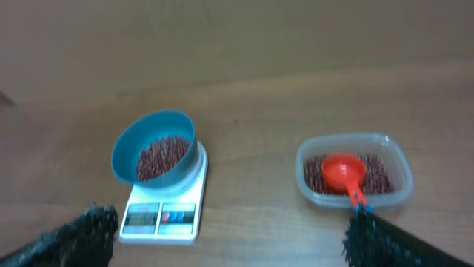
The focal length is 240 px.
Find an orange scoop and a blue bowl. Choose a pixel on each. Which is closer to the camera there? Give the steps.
Orange scoop: pixel (343, 167), depth ≈ 39.6 cm
Blue bowl: pixel (164, 123), depth ≈ 51.8 cm
Compare the depths: 39.6 < 51.8
Closer to the camera: orange scoop
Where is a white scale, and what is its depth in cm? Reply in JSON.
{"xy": [160, 222], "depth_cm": 44.0}
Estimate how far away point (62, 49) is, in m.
0.67
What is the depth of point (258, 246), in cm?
39.2
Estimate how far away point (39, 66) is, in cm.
72.6
